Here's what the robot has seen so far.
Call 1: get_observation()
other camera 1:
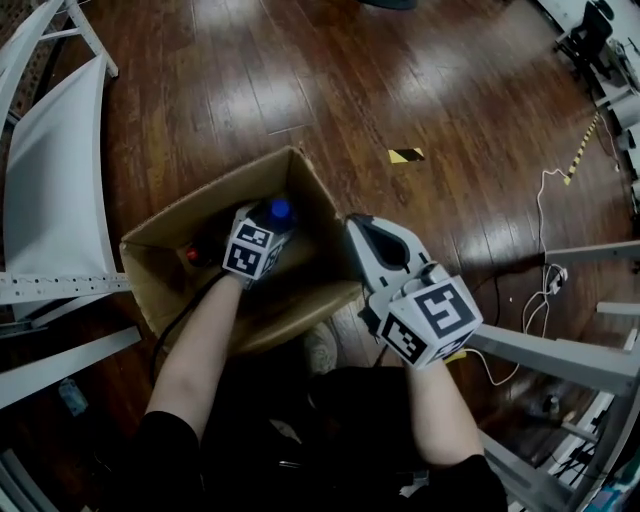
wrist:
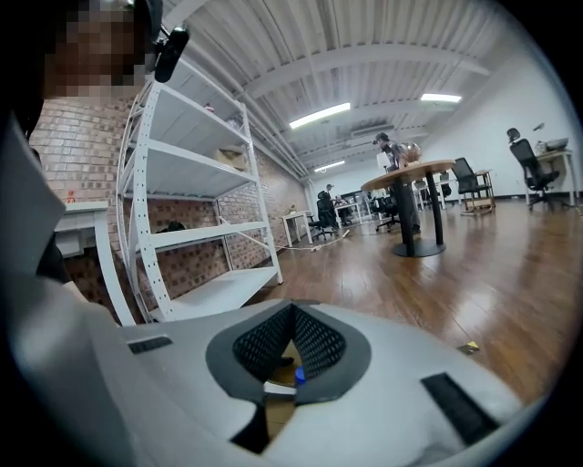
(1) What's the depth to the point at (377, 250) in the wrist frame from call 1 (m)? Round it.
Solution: 1.5
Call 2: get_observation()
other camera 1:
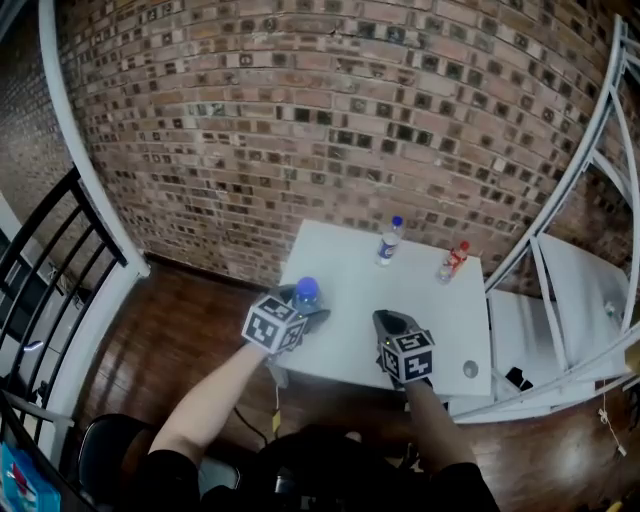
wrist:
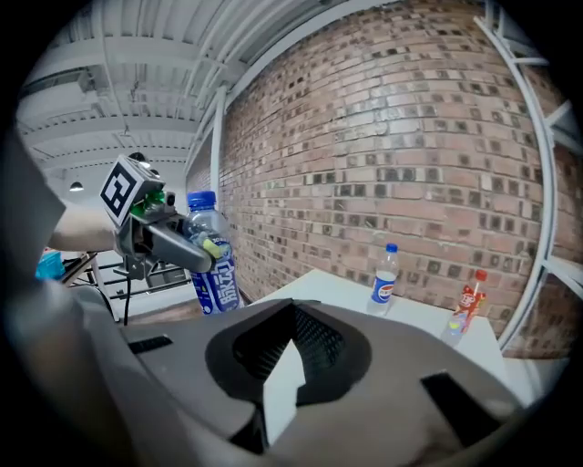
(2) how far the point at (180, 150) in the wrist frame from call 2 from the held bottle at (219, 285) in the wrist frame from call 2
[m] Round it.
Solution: 6.0
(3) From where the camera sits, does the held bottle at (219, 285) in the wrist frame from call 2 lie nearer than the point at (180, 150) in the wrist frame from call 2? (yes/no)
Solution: yes
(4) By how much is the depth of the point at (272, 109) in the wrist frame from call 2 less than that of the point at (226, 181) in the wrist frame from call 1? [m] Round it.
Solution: 0.2
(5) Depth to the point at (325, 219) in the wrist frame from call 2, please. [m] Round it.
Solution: 0.6
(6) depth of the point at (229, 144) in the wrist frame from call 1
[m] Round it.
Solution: 1.1
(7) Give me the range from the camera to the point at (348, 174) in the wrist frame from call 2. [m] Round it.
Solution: 0.5
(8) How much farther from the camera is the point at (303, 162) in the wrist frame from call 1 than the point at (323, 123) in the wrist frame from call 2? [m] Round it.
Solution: 4.3
